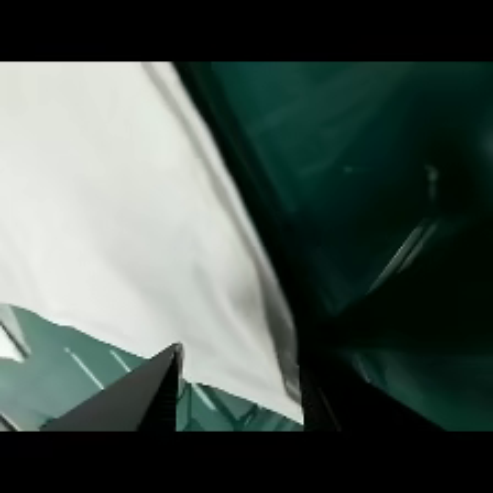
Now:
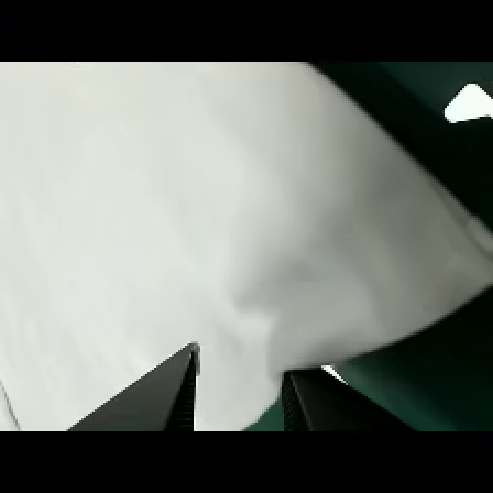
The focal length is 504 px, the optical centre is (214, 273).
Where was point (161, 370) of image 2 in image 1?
on the gripper
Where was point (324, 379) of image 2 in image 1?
on the gripper
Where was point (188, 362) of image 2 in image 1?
on the gripper
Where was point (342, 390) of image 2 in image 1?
on the gripper
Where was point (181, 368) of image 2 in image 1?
on the gripper
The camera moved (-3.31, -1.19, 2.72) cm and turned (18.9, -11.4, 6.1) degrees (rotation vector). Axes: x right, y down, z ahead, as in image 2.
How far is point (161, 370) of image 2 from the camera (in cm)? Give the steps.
Same point in image 1: it moves with the camera, so can't triangulate
Depth ≈ 14.1 cm
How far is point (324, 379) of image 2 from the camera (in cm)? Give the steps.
Same point in image 1: it moves with the camera, so can't triangulate
Depth ≈ 13.2 cm
